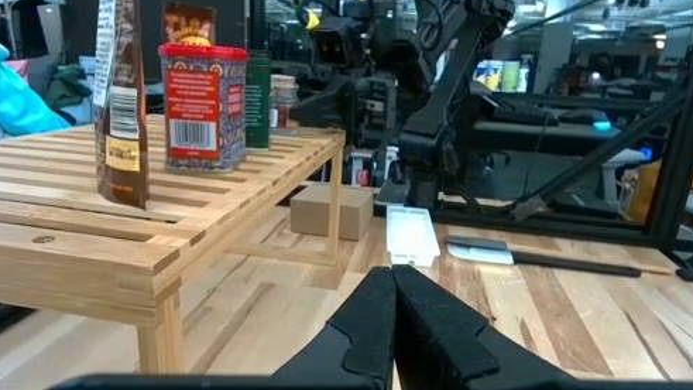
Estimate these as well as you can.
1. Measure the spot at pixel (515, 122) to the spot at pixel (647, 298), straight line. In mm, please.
705mm.
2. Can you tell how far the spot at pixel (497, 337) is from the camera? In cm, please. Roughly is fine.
7cm.
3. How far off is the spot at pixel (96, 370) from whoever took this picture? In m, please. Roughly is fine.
0.36m.
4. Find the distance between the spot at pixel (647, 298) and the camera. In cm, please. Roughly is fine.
54cm.
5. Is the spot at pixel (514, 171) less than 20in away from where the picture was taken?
No.
